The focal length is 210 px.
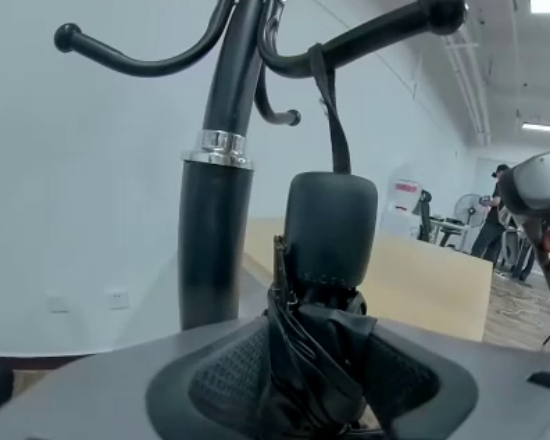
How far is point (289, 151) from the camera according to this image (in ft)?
4.070

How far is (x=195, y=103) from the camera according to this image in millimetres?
887

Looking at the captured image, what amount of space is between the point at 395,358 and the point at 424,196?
3253 millimetres

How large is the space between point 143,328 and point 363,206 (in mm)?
1310

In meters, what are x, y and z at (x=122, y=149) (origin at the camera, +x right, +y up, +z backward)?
(-0.638, 0.286, -0.782)

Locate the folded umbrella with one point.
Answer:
(315, 350)

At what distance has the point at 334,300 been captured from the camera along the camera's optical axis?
10.0 centimetres

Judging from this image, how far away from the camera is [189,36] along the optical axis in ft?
2.521

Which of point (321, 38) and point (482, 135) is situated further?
point (482, 135)

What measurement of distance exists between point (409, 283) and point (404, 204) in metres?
1.687

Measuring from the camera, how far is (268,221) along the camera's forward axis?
3.819 feet

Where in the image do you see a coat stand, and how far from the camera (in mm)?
[234,58], 124 mm

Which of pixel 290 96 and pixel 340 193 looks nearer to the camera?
pixel 340 193

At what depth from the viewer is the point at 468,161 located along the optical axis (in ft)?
13.699

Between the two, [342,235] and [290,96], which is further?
[290,96]

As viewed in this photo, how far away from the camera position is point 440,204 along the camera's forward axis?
3.337 m

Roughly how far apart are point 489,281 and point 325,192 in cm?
82.8

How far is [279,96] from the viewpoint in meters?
1.112

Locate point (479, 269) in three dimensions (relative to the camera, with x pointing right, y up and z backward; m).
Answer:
(0.789, -0.204, -0.579)
